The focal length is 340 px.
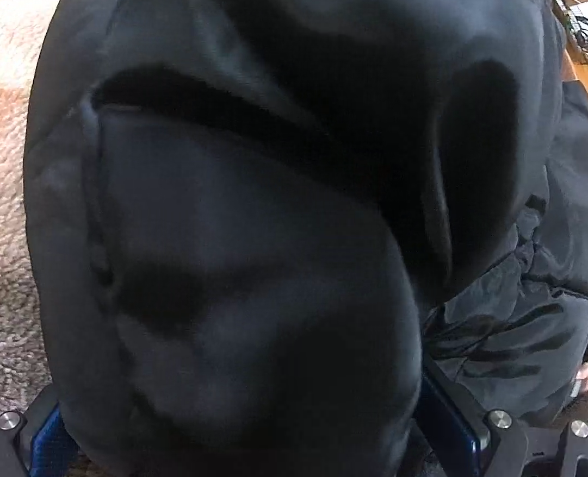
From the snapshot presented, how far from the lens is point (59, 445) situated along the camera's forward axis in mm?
57

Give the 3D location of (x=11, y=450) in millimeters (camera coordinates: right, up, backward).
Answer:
(-63, -48, -45)

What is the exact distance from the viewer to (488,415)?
71 mm

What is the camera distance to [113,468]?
56 millimetres

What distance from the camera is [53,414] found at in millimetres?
60

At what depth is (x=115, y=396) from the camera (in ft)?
0.186

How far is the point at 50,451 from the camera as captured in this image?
0.053 metres

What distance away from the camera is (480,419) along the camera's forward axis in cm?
6.9

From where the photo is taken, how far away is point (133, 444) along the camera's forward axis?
57mm

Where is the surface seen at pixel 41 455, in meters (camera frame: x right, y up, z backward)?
(-0.056, -0.050, -0.049)

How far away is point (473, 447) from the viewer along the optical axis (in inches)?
2.38
